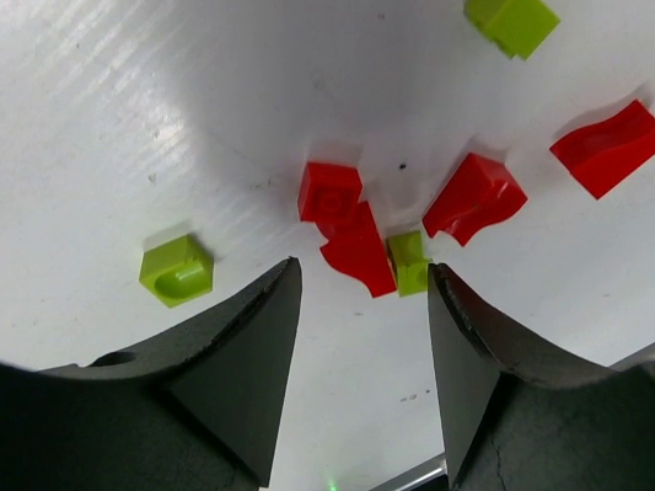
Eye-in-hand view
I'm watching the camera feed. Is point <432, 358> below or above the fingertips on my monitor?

below

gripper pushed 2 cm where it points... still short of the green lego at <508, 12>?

yes

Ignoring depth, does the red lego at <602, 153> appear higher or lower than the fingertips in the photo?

higher

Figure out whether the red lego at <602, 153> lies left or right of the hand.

right

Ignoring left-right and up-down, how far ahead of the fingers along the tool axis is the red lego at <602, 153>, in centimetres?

3.1 cm

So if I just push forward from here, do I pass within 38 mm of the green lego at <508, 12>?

no

